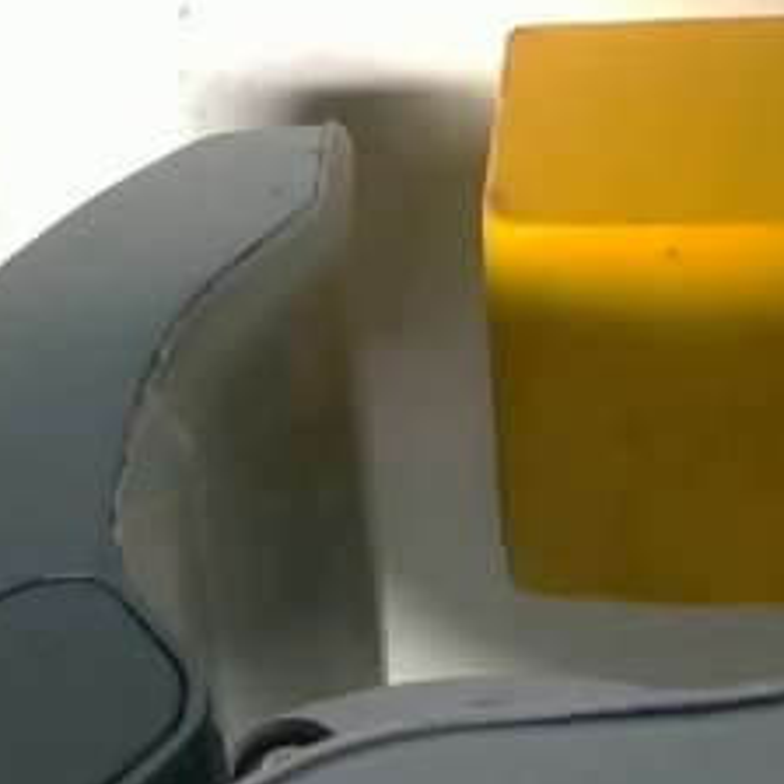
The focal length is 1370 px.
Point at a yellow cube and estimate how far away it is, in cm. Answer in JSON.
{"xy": [750, 306], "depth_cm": 10.4}
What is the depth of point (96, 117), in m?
0.153
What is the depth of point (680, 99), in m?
0.121
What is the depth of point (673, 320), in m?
0.105
